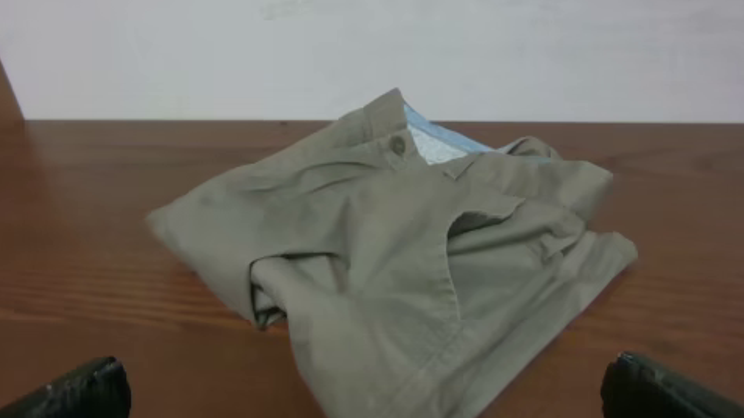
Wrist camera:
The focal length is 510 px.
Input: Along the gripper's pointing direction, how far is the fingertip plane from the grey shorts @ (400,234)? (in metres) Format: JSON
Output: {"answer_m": 0.215}
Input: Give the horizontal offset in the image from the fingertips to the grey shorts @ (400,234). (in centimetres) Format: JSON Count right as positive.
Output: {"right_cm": 2.1}
